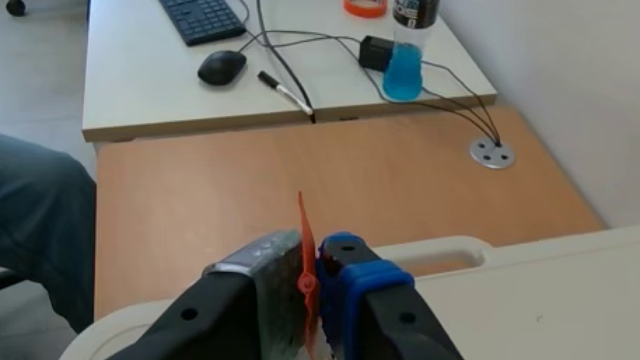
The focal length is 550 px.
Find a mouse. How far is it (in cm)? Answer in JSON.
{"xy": [224, 65], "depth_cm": 91.0}
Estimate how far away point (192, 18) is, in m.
1.016
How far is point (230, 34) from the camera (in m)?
1.008
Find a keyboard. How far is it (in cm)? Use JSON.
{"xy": [202, 18], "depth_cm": 101.9}
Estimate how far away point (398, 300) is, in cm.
9.7
